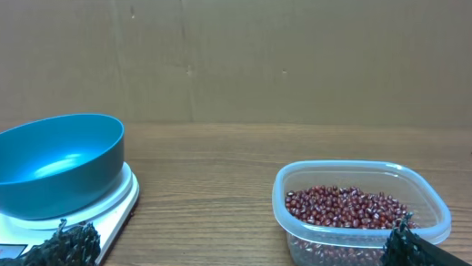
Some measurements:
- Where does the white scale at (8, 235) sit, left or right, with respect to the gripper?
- Left
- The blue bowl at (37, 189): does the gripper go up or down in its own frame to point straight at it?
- Down
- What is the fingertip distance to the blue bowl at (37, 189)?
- 0.274 m
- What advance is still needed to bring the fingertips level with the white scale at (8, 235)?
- 0.172 m
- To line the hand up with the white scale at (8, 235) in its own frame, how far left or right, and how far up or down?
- 0.259 m to the left; 0.162 m down
